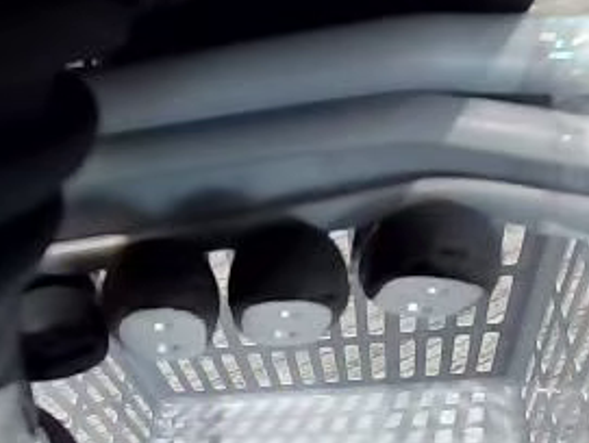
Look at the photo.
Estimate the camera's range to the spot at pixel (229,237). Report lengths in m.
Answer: 0.097m from the camera.
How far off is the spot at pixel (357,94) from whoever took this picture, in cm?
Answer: 8.5cm from the camera.
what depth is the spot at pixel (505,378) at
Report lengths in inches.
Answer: Roughly 13.9in from the viewpoint.
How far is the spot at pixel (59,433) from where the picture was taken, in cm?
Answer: 9.5cm from the camera.
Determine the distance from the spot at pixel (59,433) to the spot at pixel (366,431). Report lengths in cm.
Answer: Close to 30.5cm.
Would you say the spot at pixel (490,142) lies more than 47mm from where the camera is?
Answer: Yes
